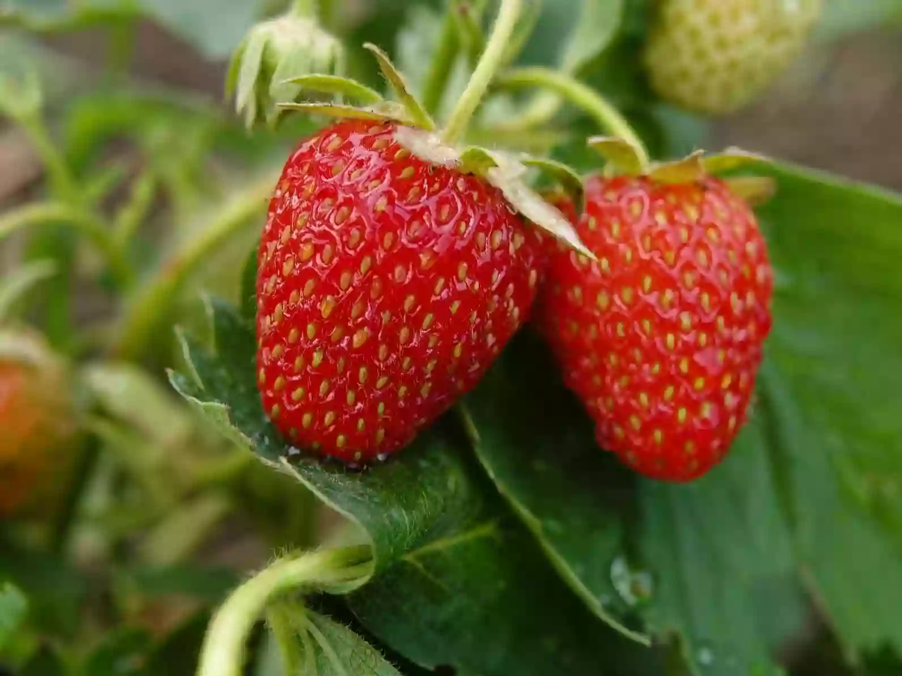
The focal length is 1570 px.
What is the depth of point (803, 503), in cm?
22.5
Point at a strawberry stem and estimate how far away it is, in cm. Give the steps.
Pixel: (579, 101)
Opposite edges: (516, 68), (647, 153)
Apparent span = sqrt((647 - 516)^2 + (153 - 68)^2) = 156 px
True span ≈ 1.9 cm
Depth = focal length * true span / apparent span = 1570 * 1.9 / 156 = 19.1 cm
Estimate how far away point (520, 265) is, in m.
0.171
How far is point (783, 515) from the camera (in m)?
0.224
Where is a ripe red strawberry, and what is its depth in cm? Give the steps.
Pixel: (382, 291)
Opposite edges: (336, 453), (420, 158)
Apparent span = sqrt((420 - 336)^2 + (453 - 158)^2) = 307 px
True span ≈ 3.3 cm
Depth = focal length * true span / apparent span = 1570 * 3.3 / 307 = 16.9 cm
